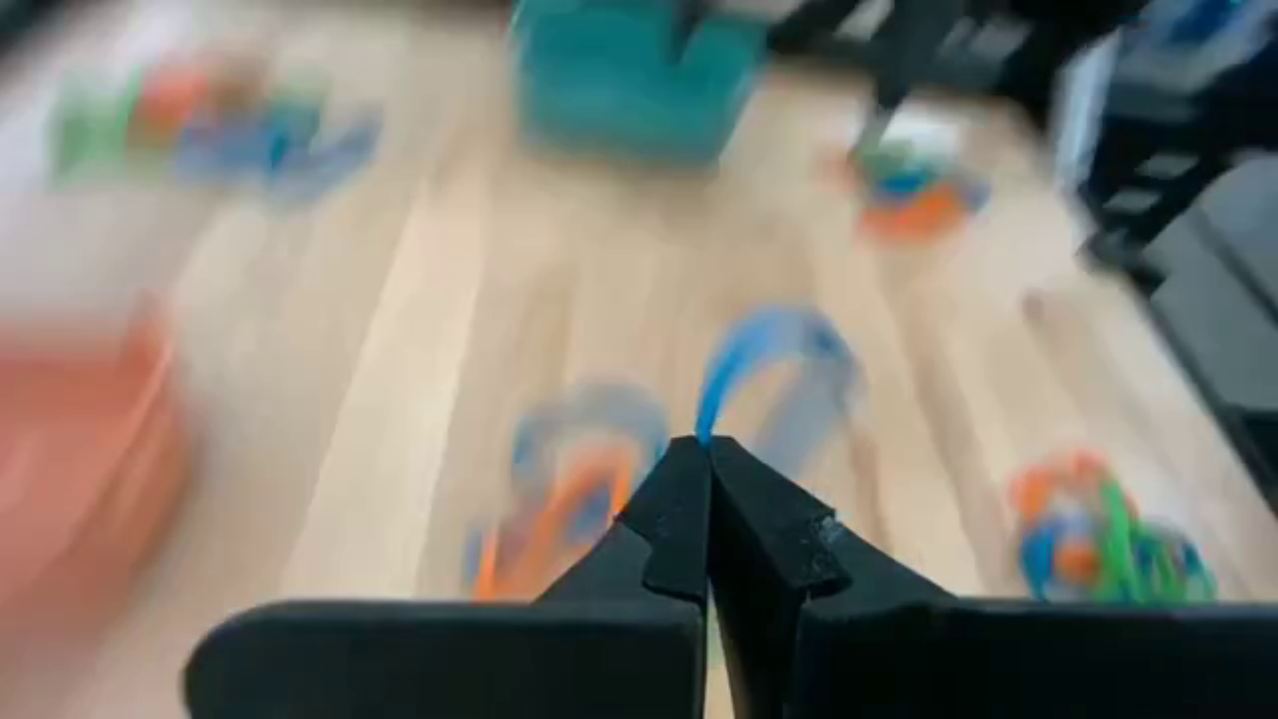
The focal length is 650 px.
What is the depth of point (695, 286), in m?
0.362
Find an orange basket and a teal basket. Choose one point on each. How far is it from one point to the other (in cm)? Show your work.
Orange basket: at (90, 412), depth: about 25.0 cm
Teal basket: at (624, 100), depth: about 39.6 cm
Gap across the image: about 27.3 cm
Depth gap = 39.6 - 25.0 = 14.6 cm
Straight-line distance = sqrt(gap across the image^2 + depth gap^2) = sqrt(27.3^2 + 14.6^2) = 31.0 cm
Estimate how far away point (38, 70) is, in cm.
37.3
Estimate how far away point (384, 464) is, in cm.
26.4
